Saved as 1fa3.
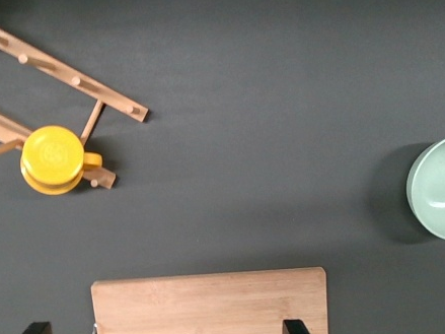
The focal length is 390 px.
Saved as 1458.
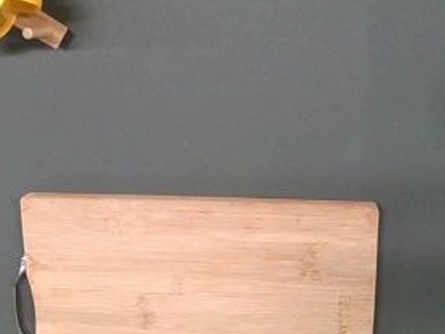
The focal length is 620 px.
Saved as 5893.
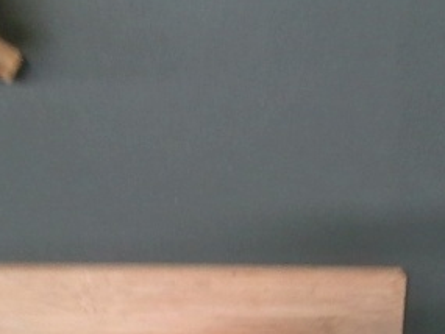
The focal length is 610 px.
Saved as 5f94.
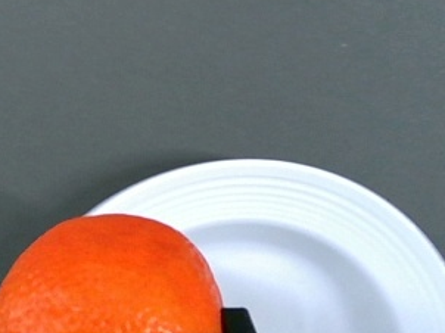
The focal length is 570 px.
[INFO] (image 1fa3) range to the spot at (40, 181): 42.1 centimeters
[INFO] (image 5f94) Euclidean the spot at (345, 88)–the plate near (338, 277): 9.3 centimeters
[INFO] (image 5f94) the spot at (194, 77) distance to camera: 28.1 centimeters
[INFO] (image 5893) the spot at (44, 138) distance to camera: 45.3 centimeters
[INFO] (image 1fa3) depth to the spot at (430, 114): 53.4 centimeters
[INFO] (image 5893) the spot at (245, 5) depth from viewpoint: 43.1 centimeters
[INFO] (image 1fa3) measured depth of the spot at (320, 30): 52.3 centimeters
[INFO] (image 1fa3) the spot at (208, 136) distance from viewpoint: 53.3 centimeters
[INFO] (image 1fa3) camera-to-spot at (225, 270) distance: 55.0 centimeters
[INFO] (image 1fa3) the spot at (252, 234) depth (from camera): 54.6 centimeters
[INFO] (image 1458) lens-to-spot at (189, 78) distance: 54.6 centimeters
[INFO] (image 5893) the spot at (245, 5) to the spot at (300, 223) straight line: 15.9 centimeters
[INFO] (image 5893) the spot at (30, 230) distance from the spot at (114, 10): 17.2 centimeters
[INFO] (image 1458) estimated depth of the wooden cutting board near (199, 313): 58.0 centimeters
